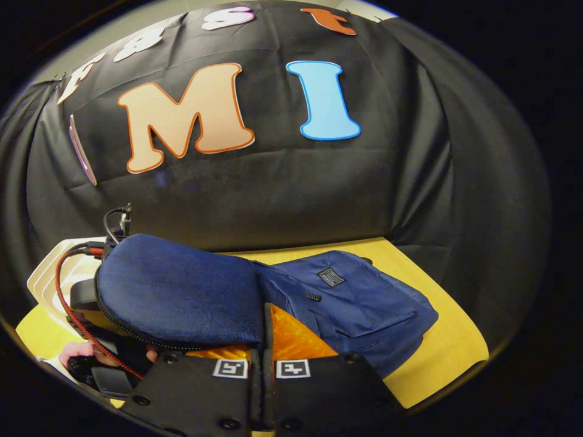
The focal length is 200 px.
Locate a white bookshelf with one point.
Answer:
(47,273)

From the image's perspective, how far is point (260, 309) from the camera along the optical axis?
11.8 centimetres

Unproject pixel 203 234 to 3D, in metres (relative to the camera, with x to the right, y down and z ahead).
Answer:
(-0.270, 0.056, 0.561)

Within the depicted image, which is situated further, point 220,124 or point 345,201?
point 345,201

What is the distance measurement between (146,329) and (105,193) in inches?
27.94

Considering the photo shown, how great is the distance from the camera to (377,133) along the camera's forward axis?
1.638 feet

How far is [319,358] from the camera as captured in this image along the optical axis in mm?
65

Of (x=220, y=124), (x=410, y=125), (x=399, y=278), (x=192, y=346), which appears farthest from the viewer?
(x=410, y=125)

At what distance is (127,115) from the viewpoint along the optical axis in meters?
0.349

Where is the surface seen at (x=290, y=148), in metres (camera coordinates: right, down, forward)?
(0.002, -0.211, 0.491)

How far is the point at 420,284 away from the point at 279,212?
426mm

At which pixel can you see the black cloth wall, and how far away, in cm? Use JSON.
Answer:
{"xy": [269, 194], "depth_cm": 53.2}

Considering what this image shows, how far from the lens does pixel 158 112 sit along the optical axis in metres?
0.371

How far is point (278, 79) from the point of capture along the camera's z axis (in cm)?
41.3

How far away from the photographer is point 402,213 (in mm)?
592

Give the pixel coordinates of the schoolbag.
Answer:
(354,297)

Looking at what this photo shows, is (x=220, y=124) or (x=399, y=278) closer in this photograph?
(x=399, y=278)

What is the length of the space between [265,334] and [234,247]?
0.525 m

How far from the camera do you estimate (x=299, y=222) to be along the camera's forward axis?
572 mm

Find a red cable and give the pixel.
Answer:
[68,309]

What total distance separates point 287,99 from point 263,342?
1.859 feet
